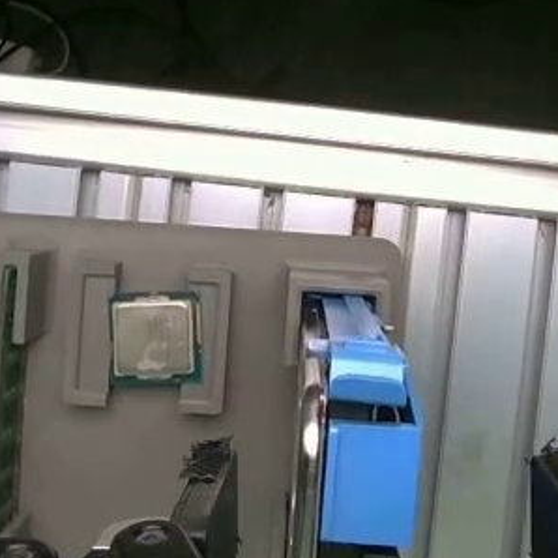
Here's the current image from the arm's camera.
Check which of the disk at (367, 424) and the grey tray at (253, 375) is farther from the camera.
In terms of distance to the camera, between the disk at (367, 424) and the grey tray at (253, 375) the larger belongs to the grey tray.
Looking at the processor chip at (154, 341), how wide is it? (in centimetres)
The real width of the processor chip at (154, 341) is roughly 3.5cm.
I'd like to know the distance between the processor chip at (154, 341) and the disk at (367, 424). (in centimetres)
The disk at (367, 424) lies at a distance from the processor chip at (154, 341) of about 15.7cm.
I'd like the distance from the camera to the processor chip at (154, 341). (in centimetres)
Looking through the camera, the processor chip at (154, 341) is about 29.8cm away.
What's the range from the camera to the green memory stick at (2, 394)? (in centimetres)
The green memory stick at (2, 394) appears at a camera distance of 28.7cm.
